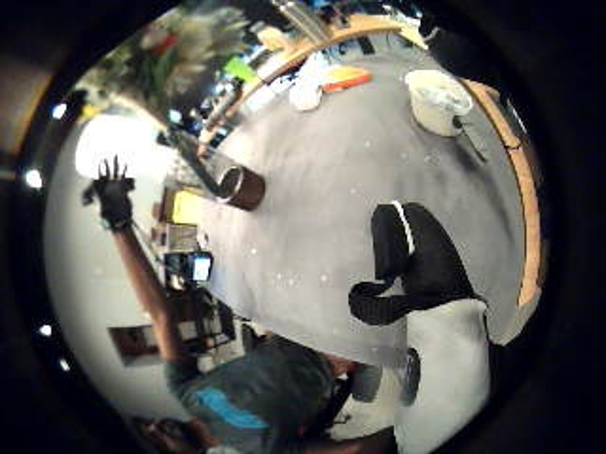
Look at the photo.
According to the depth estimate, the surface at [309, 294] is 29.0 cm from the camera.
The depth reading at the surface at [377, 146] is 23.2 cm.
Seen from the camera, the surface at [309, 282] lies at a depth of 29.4 cm.
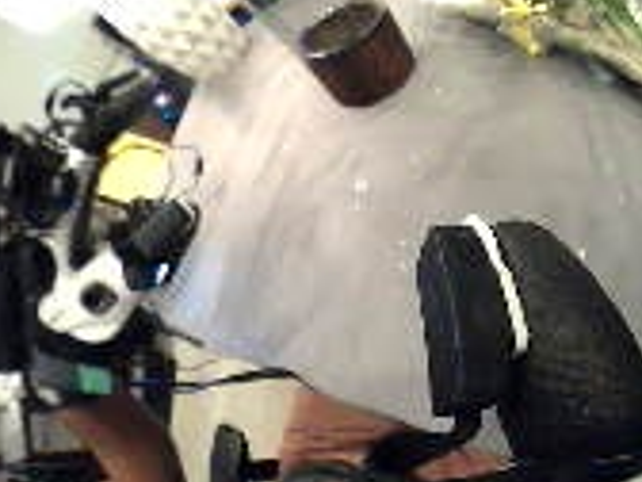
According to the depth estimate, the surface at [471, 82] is 30.2 cm from the camera.
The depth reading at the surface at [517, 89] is 27.0 cm.
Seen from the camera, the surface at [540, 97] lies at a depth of 25.4 cm.
